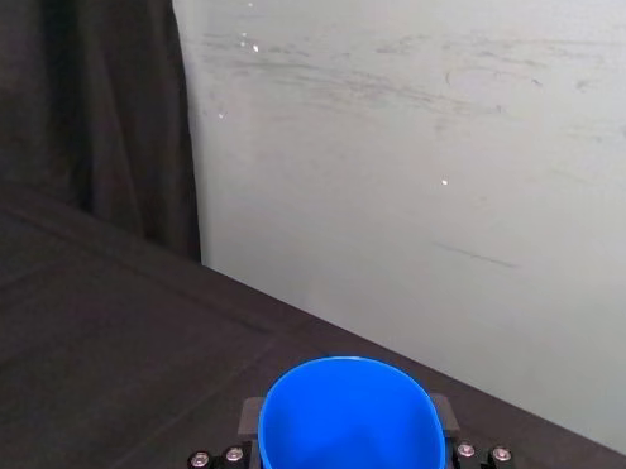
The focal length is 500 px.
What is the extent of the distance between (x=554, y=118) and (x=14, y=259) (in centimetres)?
60.3

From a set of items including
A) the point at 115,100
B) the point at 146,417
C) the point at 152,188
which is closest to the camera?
the point at 146,417

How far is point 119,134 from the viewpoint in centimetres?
82.1

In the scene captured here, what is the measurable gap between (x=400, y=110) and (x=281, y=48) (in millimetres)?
204

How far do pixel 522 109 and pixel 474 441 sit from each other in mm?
388

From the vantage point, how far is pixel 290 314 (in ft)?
1.474

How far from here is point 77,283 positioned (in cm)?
49.2

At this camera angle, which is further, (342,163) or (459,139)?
(342,163)

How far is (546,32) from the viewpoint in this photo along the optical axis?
0.524m

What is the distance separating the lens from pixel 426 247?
692mm

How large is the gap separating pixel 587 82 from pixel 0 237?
0.670 meters

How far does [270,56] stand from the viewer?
2.436 feet

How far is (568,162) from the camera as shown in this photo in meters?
0.550

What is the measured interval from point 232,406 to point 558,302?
0.445m

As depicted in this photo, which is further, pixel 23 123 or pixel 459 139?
pixel 23 123

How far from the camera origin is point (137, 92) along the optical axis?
2.615 feet

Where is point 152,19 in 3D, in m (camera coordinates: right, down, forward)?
(-0.240, -0.321, 0.759)

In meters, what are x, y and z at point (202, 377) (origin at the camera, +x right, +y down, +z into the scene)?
(-0.084, 0.109, 0.373)

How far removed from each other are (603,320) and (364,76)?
42.2cm

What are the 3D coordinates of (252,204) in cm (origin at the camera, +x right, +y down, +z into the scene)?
(-10.5, -5.2, 87.0)

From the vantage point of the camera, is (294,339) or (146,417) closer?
(146,417)

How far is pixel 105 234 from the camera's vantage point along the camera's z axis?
59.0cm

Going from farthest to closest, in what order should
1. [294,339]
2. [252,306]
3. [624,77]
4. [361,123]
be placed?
[361,123], [624,77], [252,306], [294,339]
